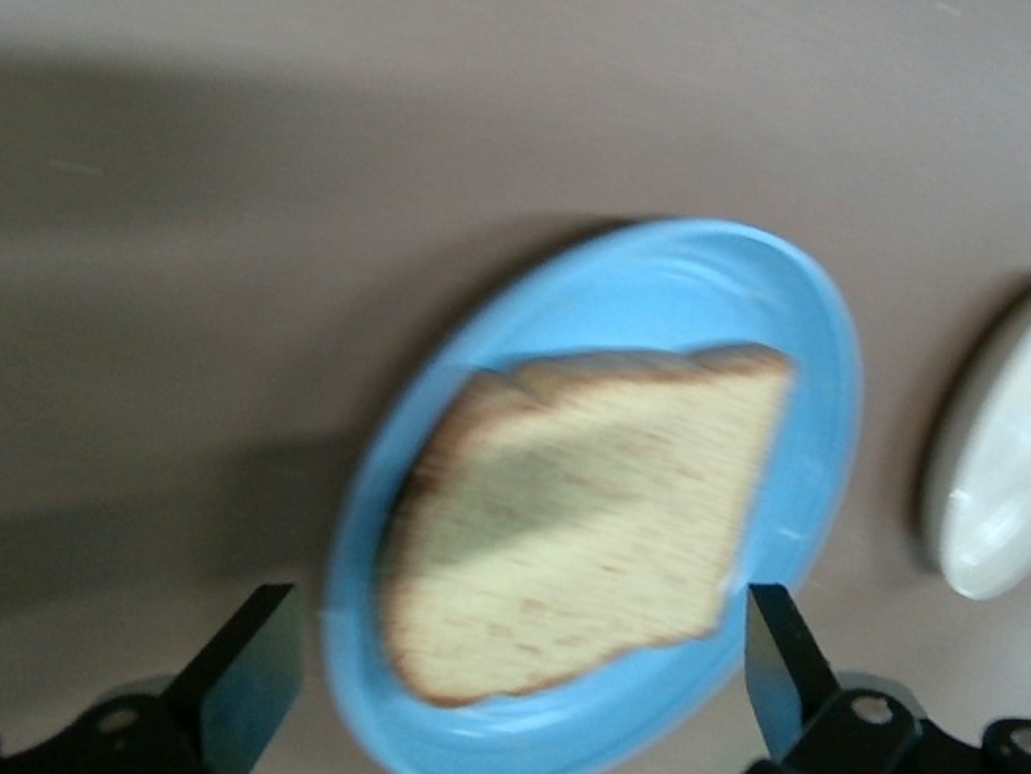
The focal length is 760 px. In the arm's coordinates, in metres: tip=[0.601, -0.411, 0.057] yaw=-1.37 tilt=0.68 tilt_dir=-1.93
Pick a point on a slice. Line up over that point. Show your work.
Slice: at (587, 509)
Spot straight below the gripper: (443, 502)
Gap right in the image ≈ 0.045 m
Gap up in the image ≈ -0.023 m
Image right, in the arm's axes = (cos(yaw), sin(yaw)) = (cos(-1.37), sin(-1.37)) = (0.199, -0.980)
Image up, in the arm's axes = (-sin(yaw), cos(yaw)) = (0.980, 0.199)
Move = gap right × image right + gap up × image up = 0.045 × (0.199, -0.980) + (-0.023) × (0.980, 0.199) = (-0.014, -0.049) m
Target = tip + move = (0.601, -0.411) + (-0.014, -0.049) = (0.587, -0.460) m
Distance to move = √((-0.014)² + (-0.049)²) = 0.051 m
Lined up before the move (within 0.02 m)? 0.051 ≥ 0.02, so no
